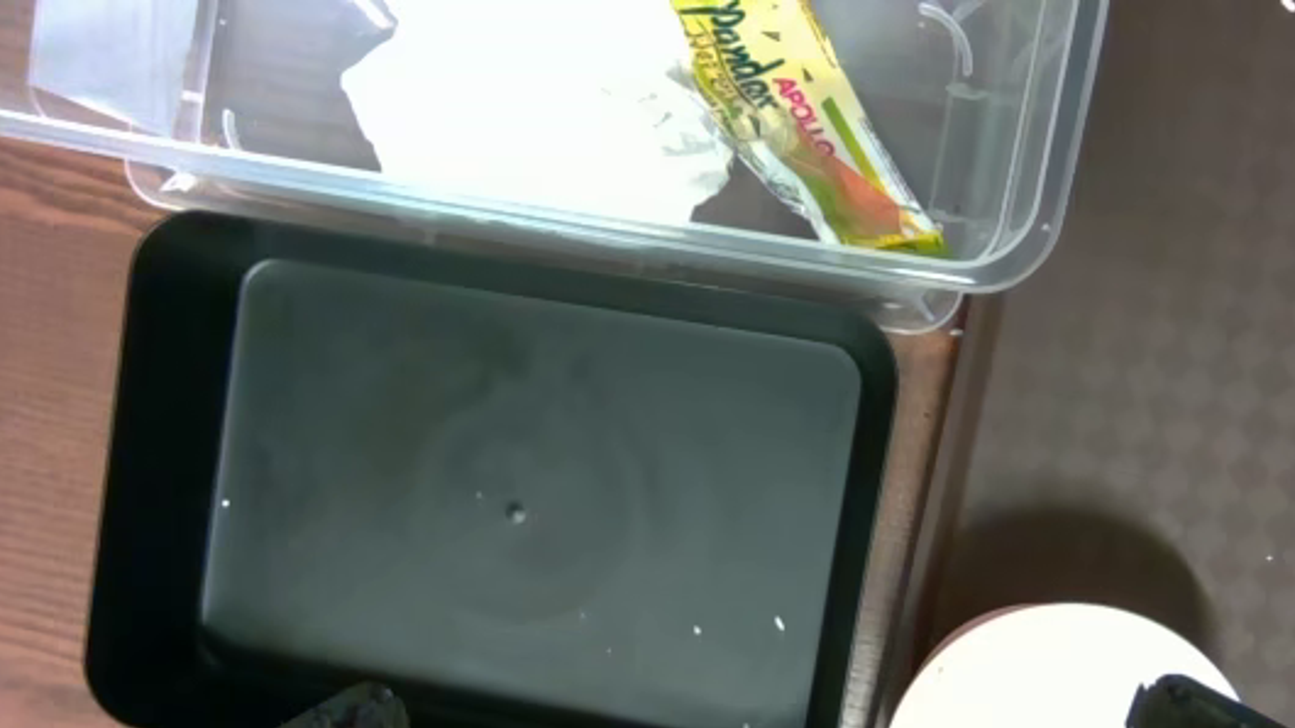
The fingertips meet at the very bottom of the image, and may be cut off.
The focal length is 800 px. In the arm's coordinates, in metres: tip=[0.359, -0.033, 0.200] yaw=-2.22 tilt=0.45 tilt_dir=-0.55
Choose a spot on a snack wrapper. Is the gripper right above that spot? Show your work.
Snack wrapper: pixel (775, 89)
Spot straight below the gripper: (786, 525)
Gap right in the image ~ -0.004 m
Gap up in the image ~ 0.155 m
Image right, in the arm's axes = (cos(yaw), sin(yaw)) = (cos(-2.22), sin(-2.22)) = (-0.605, -0.797)
Image up, in the arm's axes = (-sin(yaw), cos(yaw)) = (0.797, -0.605)
Move = gap right * image right + gap up * image up = -0.004 * (-0.605, -0.797) + 0.155 * (0.797, -0.605) = (0.126, -0.091) m
Goal = tip + move = (0.359, -0.033) + (0.126, -0.091) = (0.485, -0.124) m
Distance to move = sqrt(0.126**2 + (-0.091)**2) = 0.155 m
Lined up (within 0.02 m)? 0.155 >= 0.02, so no
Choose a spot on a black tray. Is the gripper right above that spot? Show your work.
Black tray: pixel (494, 480)
Spot straight below the gripper: (786, 525)
Gap right in the image ~ -0.114 m
Gap up in the image ~ 0.016 m
Image right, in the arm's axes = (cos(yaw), sin(yaw)) = (cos(-2.22), sin(-2.22)) = (-0.605, -0.797)
Image up, in the arm's axes = (-sin(yaw), cos(yaw)) = (0.797, -0.605)
Move = gap right * image right + gap up * image up = -0.114 * (-0.605, -0.797) + 0.016 * (0.797, -0.605) = (0.082, 0.081) m
Goal = tip + move = (0.359, -0.033) + (0.082, 0.081) = (0.441, 0.048) m
Distance to move = sqrt(0.082**2 + 0.081**2) = 0.115 m
Lined up (within 0.02 m)? 0.115 >= 0.02, so no
